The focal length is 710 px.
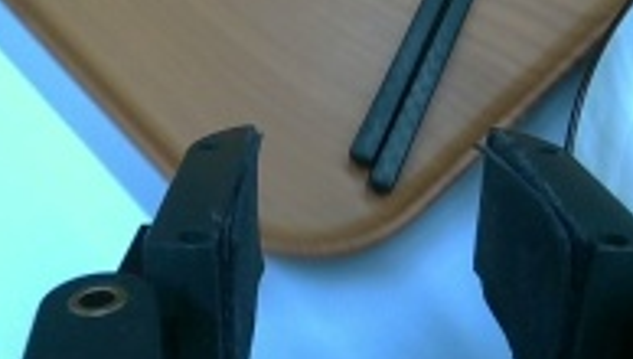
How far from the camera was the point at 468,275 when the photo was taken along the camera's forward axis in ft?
0.530

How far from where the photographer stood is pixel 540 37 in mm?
179

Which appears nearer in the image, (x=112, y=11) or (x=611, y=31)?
(x=611, y=31)

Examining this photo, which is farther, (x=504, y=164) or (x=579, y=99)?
(x=579, y=99)

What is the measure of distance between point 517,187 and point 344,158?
0.081 m

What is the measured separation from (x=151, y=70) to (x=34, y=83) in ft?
0.101

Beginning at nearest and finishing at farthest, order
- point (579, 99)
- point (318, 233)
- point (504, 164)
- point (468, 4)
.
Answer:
point (504, 164), point (579, 99), point (318, 233), point (468, 4)

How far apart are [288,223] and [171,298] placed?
0.089 meters

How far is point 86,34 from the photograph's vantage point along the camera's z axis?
182 millimetres

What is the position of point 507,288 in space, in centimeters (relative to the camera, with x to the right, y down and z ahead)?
(2.5, 1.4, 9.3)

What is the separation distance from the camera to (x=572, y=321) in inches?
3.03

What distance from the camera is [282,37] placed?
18.1 centimetres

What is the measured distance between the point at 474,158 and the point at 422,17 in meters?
0.043

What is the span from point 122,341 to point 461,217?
0.114 metres

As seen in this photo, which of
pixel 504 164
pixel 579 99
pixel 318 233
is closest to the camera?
pixel 504 164

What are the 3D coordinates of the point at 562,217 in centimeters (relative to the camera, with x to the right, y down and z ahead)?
(2.8, 0.4, 8.0)

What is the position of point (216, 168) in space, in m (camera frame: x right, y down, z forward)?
(-0.013, -0.002, 0.090)

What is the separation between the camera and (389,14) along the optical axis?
183mm

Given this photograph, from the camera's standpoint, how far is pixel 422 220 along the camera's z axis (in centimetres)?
16.6

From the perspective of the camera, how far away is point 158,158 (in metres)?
0.159

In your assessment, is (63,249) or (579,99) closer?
(579,99)

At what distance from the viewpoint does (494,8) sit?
0.183 metres
